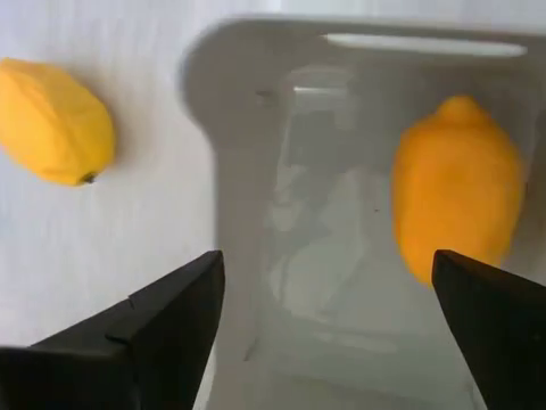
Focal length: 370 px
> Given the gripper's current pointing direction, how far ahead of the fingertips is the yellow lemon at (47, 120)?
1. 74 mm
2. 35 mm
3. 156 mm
1. 74 mm
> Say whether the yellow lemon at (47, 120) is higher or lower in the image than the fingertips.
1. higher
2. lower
1. higher
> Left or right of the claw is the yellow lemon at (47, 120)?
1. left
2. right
1. left
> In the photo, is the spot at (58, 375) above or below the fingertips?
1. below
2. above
1. below
